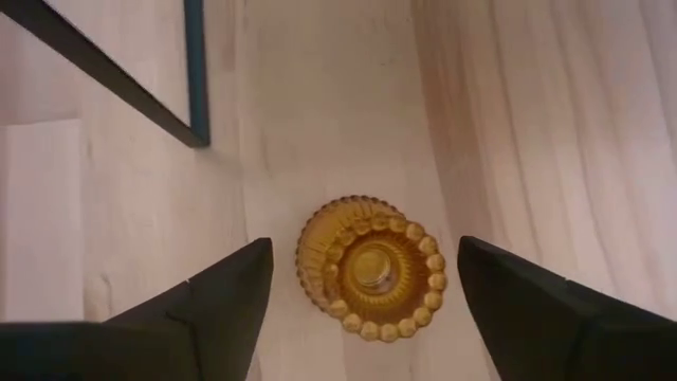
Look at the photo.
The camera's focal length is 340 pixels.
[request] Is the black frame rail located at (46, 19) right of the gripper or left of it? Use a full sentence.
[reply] The lateral correction needed for the black frame rail located at (46, 19) is to the left.
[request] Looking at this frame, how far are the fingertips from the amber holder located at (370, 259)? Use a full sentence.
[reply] The amber holder located at (370, 259) is located 0.4 cm from the end effector's fingertips.
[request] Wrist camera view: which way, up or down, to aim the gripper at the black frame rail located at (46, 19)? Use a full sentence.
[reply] For the jaws to point directly at the black frame rail located at (46, 19), the camera frame direction is up.
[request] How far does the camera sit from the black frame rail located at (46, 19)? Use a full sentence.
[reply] The black frame rail located at (46, 19) is at a depth of 8.1 cm.
